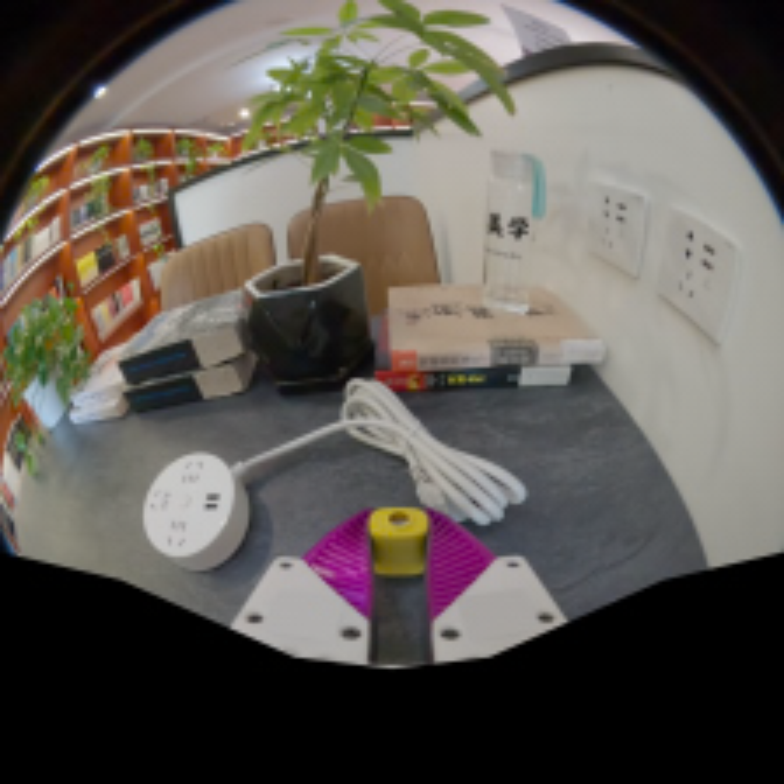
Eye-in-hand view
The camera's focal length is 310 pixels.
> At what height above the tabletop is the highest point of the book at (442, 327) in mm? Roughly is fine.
53
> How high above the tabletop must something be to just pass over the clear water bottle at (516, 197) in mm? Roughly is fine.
227
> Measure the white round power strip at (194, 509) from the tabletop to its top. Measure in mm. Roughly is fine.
30
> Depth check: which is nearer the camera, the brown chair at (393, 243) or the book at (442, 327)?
book
